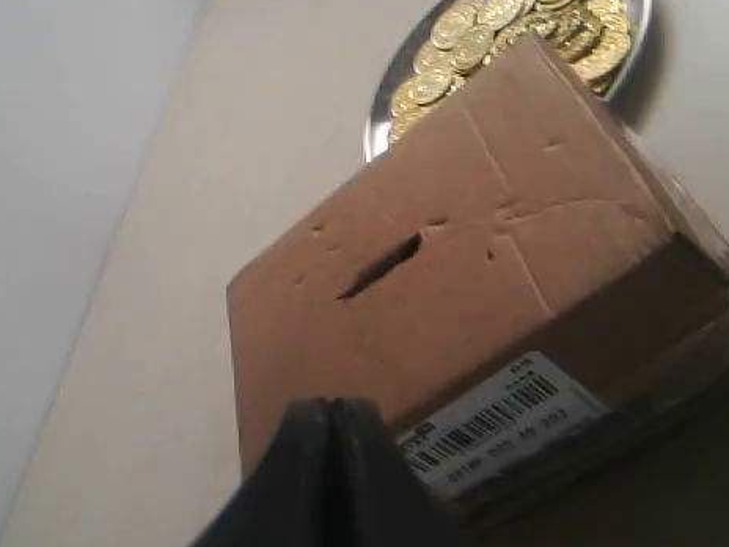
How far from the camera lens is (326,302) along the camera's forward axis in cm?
33.4

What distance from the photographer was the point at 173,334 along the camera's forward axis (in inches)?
24.52

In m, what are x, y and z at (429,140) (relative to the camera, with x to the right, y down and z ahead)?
(0.028, -0.058, 0.337)

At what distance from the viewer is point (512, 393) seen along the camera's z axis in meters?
0.273

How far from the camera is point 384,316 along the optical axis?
0.305 m

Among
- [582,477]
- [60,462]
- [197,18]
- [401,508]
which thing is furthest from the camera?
[197,18]

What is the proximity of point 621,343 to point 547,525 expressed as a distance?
11.3 centimetres

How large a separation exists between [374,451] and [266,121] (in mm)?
607

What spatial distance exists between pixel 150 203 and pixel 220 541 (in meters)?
0.725

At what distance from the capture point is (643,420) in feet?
0.971

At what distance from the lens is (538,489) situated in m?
0.333

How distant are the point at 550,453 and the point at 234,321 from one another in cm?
16.0

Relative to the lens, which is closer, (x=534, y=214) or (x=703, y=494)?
(x=534, y=214)

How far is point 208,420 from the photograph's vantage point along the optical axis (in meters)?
0.538

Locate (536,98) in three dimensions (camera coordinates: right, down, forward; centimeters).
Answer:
(6.7, -6.9, 30.5)

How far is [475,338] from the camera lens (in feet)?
0.886

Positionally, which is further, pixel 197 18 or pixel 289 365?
pixel 197 18

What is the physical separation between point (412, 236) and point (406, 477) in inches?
8.94

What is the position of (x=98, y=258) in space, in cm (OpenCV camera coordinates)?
(-26.9, -1.5, 77.2)

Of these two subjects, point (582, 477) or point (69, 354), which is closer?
point (582, 477)

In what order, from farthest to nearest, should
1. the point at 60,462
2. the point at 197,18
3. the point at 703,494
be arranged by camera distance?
the point at 197,18 > the point at 60,462 > the point at 703,494

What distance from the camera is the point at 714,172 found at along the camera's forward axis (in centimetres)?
36.1

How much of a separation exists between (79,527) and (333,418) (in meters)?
0.554
